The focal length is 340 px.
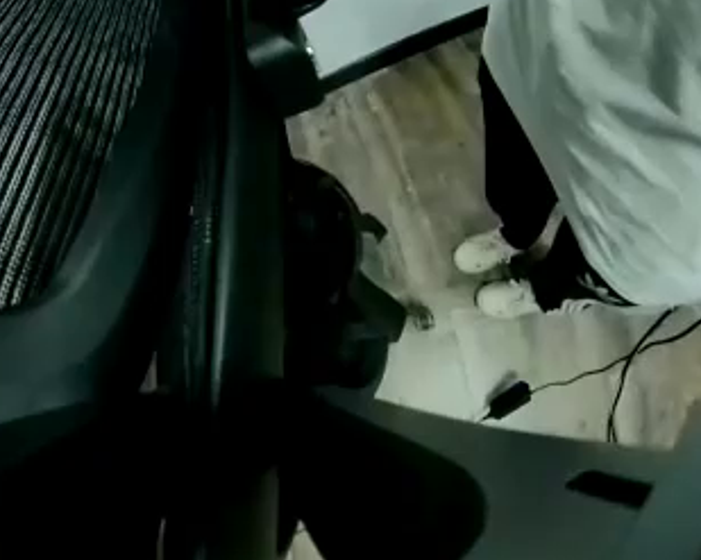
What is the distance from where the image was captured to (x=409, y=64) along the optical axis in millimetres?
1141

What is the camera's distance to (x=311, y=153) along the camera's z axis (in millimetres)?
1177

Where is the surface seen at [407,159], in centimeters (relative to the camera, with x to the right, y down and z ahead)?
(19.4, -37.4, 109.3)

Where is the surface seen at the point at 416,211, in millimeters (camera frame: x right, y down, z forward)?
(202, -200, 1065)

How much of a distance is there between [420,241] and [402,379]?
393 millimetres

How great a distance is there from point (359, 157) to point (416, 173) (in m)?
0.197

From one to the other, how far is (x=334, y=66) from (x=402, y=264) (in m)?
0.733

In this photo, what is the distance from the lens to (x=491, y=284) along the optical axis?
3.125 ft

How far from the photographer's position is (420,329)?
3.250ft

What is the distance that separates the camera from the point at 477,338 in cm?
97.8

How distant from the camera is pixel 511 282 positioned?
3.023 feet

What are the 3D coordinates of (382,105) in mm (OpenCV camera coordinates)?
(139, -596, 1138)

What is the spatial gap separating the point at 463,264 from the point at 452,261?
0.150ft

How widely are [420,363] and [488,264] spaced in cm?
32.0

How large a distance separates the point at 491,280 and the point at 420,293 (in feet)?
0.638

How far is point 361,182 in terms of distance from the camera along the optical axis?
111.9cm

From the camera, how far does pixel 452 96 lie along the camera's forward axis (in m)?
1.090

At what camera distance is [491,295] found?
93.5cm
